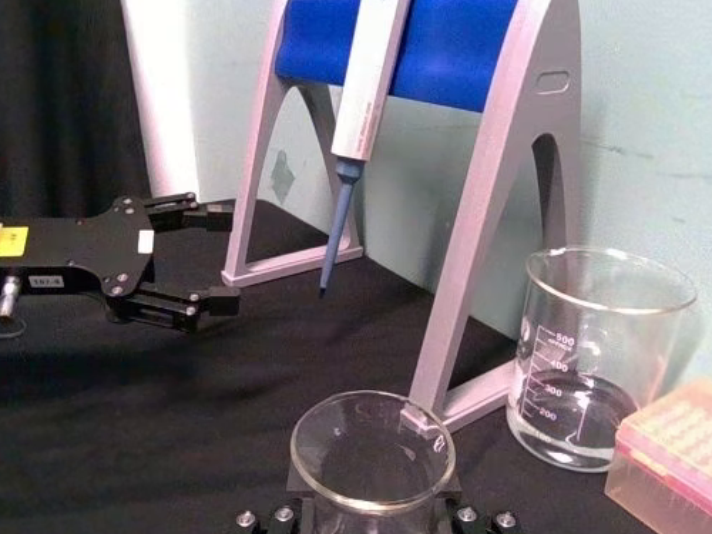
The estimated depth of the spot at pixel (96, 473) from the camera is 33 cm.
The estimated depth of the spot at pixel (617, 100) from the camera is 37 cm.
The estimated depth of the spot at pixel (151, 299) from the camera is 32 cm.
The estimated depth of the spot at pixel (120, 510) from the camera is 31 cm.
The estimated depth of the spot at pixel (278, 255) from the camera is 66 cm.
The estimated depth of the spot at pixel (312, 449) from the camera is 15 cm.
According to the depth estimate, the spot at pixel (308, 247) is 69 cm from the camera.
